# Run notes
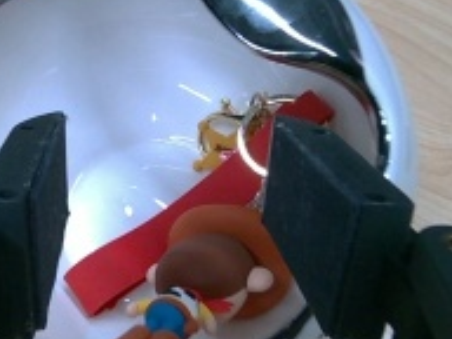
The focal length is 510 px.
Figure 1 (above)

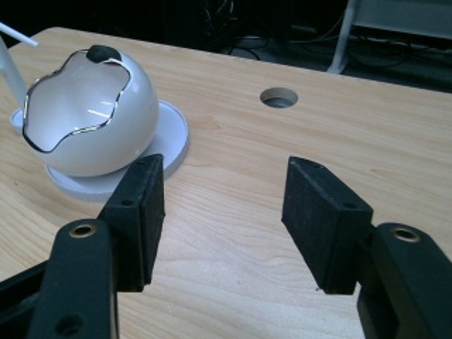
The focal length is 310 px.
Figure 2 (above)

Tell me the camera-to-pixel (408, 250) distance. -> ~65 mm.
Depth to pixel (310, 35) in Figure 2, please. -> ~1894 mm.
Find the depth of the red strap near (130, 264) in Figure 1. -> ~177 mm.
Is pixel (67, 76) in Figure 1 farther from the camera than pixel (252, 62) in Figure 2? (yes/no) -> No.
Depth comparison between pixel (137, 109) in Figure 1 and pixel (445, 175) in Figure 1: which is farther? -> Pixel (445, 175) in Figure 1.
